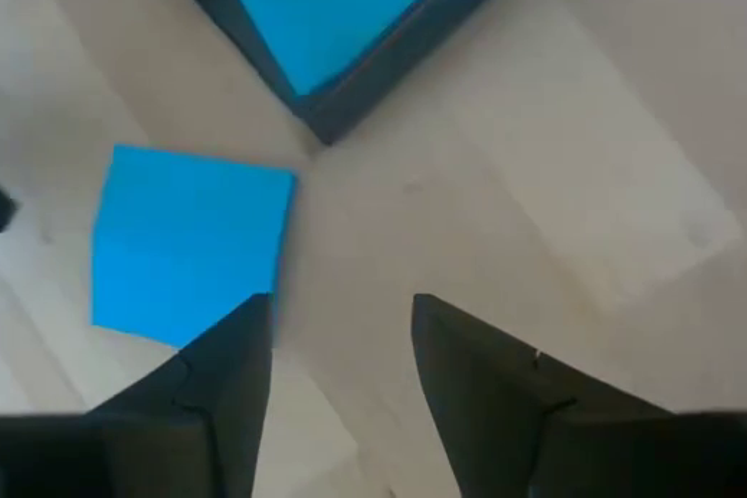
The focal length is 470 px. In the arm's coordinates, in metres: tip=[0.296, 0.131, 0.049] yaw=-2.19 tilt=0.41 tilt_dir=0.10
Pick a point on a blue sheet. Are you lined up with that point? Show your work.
Blue sheet: at (192, 212)
Spot straight below the gripper: (385, 283)
Gap right in the picture: about -0.071 m
Gap up in the picture: about 0.026 m
Picture right, in the arm's axes = (cos(yaw), sin(yaw)) = (cos(-2.19), sin(-2.19)) = (-0.580, -0.814)
Picture up, in the arm's axes = (-sin(yaw), cos(yaw)) = (0.814, -0.580)
Move = gap right * picture right + gap up * picture up = -0.071 * (-0.580, -0.814) + 0.026 * (0.814, -0.580) = (0.062, 0.043) m
New position = tip + move = (0.296, 0.131) + (0.062, 0.043) = (0.358, 0.174) m
Distance to move = sqrt(0.062^2 + 0.043^2) = 0.075 m
Lined up (within 0.02 m)? 0.075 >= 0.02, so no
